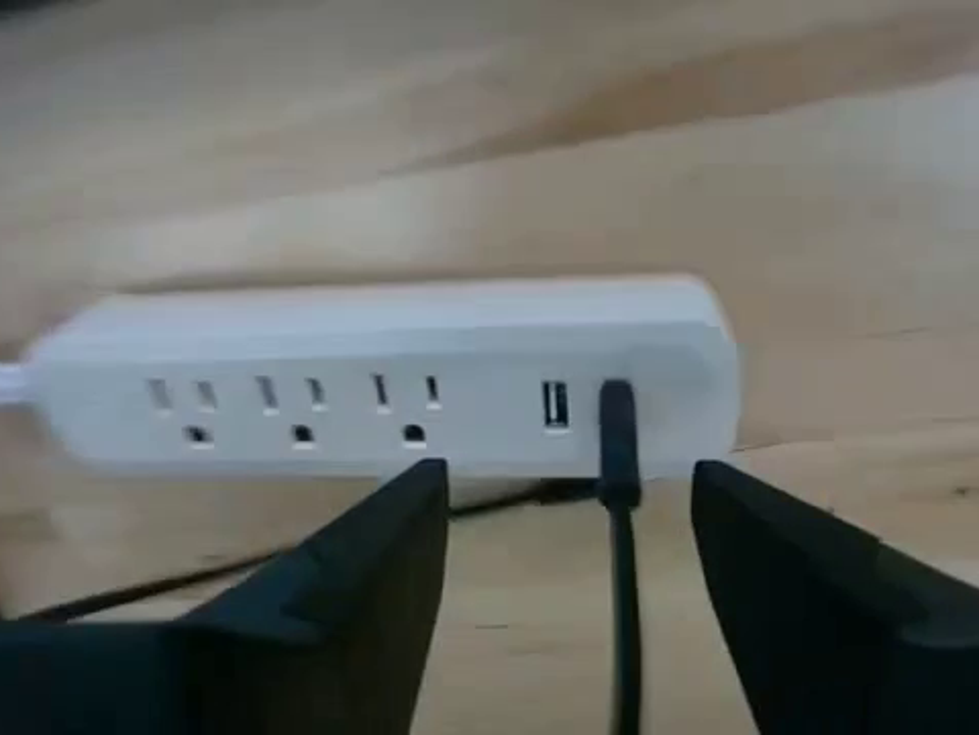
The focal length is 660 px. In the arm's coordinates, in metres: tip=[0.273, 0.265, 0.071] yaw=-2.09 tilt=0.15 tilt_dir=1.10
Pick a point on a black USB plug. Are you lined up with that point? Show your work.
Black USB plug: at (614, 433)
Where the gripper would land: (587, 378)
Error right in the picture ≈ 0.007 m
Error up in the picture ≈ -0.008 m
Picture right, in the arm's axes = (cos(yaw), sin(yaw)) = (cos(-2.09), sin(-2.09)) = (-0.496, -0.868)
Picture up, in the arm's axes = (-sin(yaw), cos(yaw)) = (0.868, -0.496)
Move = error right · picture right + error up · picture up = 0.007 · (-0.496, -0.868) + (-0.008) · (0.868, -0.496) = (-0.010, -0.002) m
Target = tip + move = (0.273, 0.265) + (-0.010, -0.002) = (0.263, 0.263) m
Length of the move = √((-0.010)² + (-0.002)²) = 0.010 m
Lined up (within 0.02 m)? 0.010 < 0.02, so yes
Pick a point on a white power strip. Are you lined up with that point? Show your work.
White power strip: at (386, 378)
Where the gripper would land: (587, 378)
Error right in the picture ≈ -0.049 m
Error up in the picture ≈ -0.003 m
Picture right, in the arm's axes = (cos(yaw), sin(yaw)) = (cos(-2.09), sin(-2.09)) = (-0.496, -0.868)
Picture up, in the arm's axes = (-sin(yaw), cos(yaw)) = (0.868, -0.496)
Move = error right · picture right + error up · picture up = -0.049 · (-0.496, -0.868) + (-0.003) · (0.868, -0.496) = (0.022, 0.044) m
Target = tip + move = (0.273, 0.265) + (0.022, 0.044) = (0.295, 0.309) m
Length of the move = √(0.022² + 0.044²) = 0.049 m
Lined up (within 0.02 m)? 0.049 ≥ 0.02, so no
